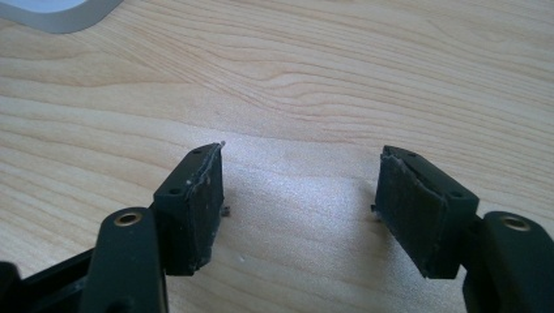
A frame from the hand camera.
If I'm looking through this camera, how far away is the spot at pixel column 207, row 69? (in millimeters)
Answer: The depth is 142 mm.
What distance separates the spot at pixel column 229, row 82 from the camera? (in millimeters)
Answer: Around 138 mm.
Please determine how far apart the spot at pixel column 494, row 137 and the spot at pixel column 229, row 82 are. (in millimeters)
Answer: approx 123 mm
